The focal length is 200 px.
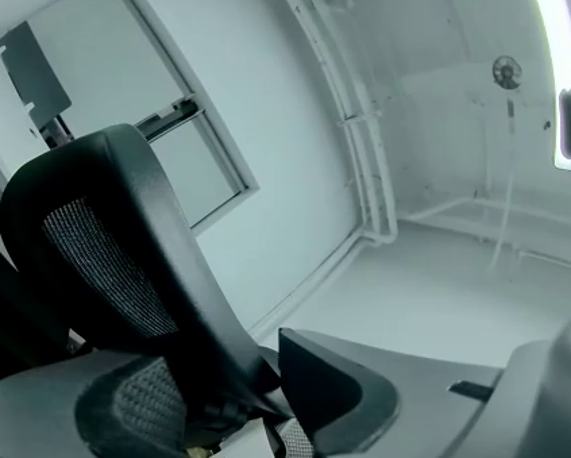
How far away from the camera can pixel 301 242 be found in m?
1.955

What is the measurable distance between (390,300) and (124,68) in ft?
9.608

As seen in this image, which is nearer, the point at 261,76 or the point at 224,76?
the point at 224,76

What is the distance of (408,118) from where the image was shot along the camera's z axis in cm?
197.7

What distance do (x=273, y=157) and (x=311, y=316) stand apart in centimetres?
158.9

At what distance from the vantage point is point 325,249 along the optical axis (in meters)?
2.206

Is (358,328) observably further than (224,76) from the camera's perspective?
Yes

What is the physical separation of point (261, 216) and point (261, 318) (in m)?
0.966

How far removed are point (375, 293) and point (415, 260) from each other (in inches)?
24.30

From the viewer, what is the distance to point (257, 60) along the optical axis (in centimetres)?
133.4

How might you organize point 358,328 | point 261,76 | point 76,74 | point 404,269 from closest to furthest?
point 76,74 → point 261,76 → point 358,328 → point 404,269

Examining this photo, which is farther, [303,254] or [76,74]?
[303,254]

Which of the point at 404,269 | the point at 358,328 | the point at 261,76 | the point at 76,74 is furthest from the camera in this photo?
the point at 404,269

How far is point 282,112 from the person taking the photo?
1565 millimetres

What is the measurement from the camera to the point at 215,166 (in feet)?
4.854

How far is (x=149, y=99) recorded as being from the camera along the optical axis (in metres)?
1.037

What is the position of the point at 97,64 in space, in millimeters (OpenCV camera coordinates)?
(-1148, -1119, 749)

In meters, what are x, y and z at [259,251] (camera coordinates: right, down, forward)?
(-0.207, 0.191, 1.670)

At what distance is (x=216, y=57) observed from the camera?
1139 millimetres

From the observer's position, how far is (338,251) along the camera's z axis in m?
2.291

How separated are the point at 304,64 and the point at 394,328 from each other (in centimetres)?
250.4

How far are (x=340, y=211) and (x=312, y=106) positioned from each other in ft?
3.621

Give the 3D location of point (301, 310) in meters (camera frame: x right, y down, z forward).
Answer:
(0.186, 0.834, 2.064)
